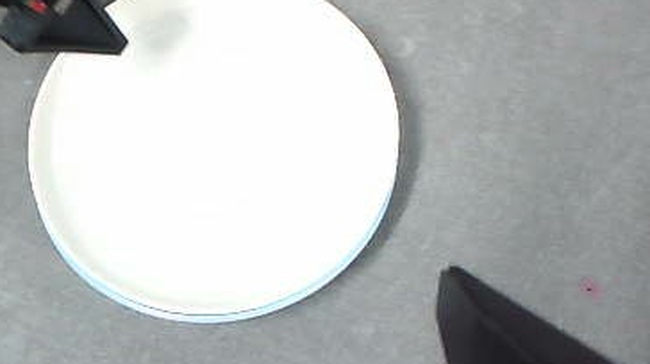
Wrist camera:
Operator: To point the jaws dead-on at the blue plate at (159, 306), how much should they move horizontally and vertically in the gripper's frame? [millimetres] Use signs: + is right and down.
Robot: [-24, 168]
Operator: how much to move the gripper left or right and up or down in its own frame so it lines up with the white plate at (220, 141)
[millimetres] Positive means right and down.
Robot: [8, 116]
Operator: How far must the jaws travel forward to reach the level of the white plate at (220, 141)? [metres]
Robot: 0.319
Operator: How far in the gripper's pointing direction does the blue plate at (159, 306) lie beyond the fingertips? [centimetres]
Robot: 23.4
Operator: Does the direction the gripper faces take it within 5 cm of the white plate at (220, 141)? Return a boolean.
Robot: False
